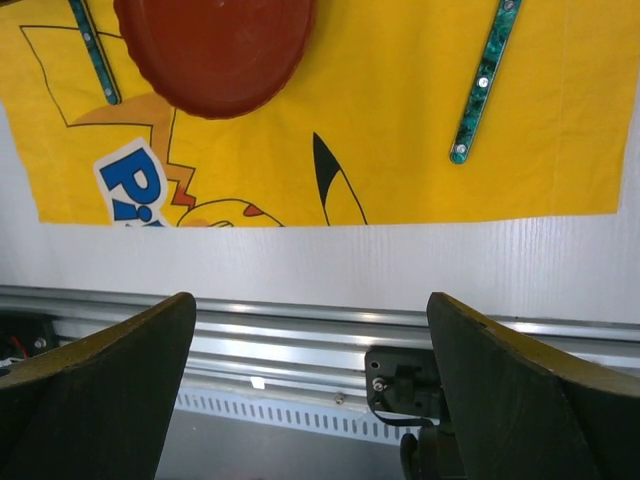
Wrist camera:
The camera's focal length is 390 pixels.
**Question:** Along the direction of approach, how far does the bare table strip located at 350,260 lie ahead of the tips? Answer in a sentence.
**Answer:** That'd be 132 mm.

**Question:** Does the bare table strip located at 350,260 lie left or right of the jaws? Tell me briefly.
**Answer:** Right.

